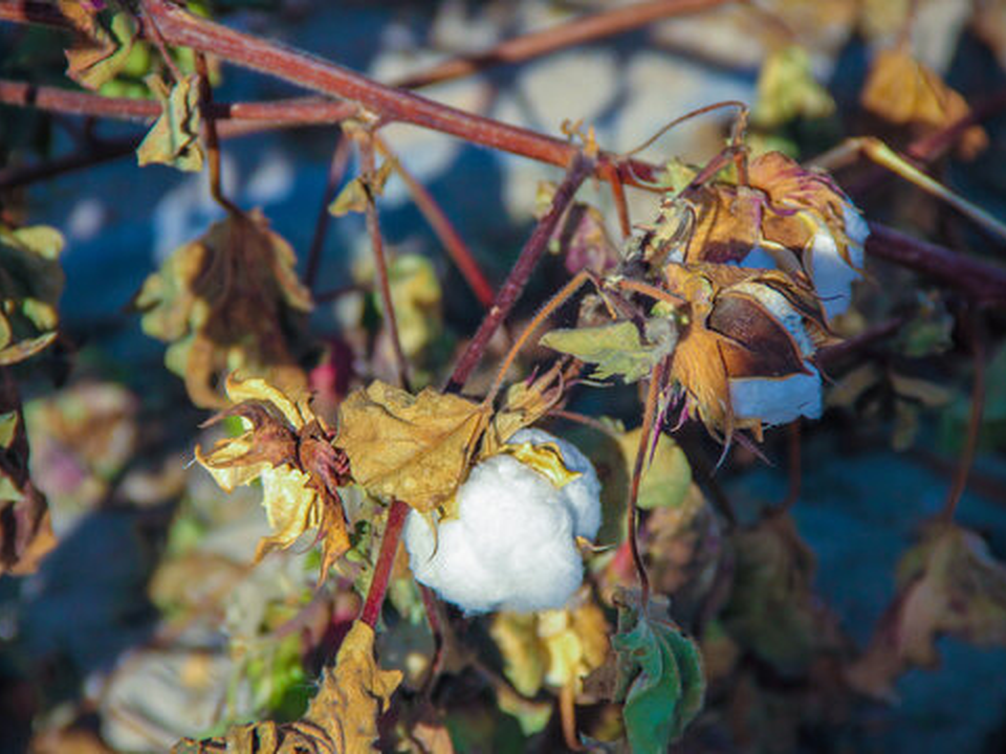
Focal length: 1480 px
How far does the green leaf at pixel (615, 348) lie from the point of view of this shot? ~15.6 inches
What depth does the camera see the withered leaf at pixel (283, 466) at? ~16.8 inches
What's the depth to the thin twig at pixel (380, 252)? ~20.3 inches
